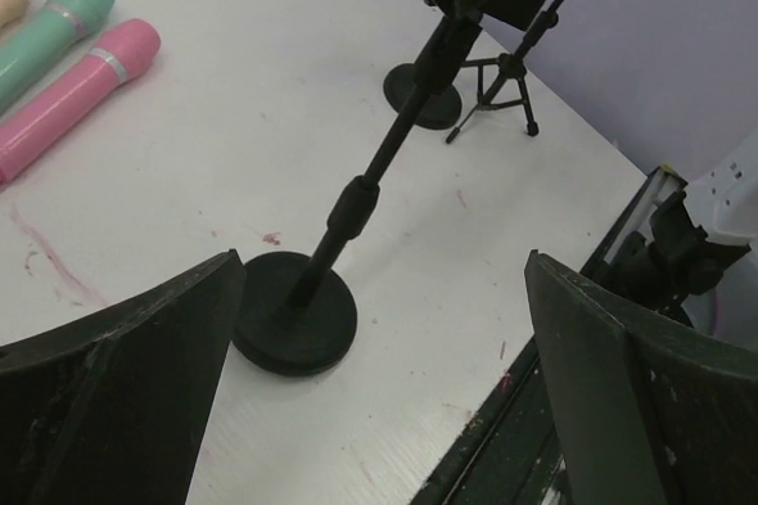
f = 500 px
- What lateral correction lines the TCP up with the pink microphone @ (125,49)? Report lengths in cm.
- left 25.1 cm
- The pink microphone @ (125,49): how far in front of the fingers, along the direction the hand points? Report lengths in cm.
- ~32.3 cm
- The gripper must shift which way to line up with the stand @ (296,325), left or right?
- left
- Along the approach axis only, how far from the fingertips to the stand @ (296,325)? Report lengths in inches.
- ~3.8 in
